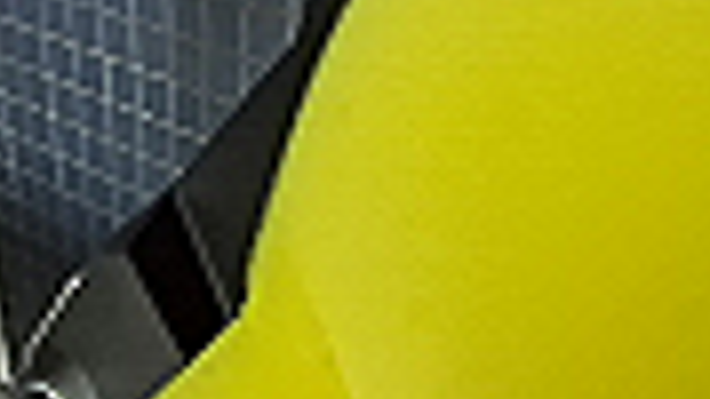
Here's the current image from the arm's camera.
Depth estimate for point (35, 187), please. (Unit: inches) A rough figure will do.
About 40 inches.

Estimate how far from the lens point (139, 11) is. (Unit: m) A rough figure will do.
About 0.76 metres.

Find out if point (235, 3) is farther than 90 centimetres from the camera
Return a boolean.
False

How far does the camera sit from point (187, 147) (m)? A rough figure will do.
About 0.78 metres.

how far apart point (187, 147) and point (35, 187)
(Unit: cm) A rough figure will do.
About 35 centimetres.

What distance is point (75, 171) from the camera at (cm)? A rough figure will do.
About 93 centimetres.

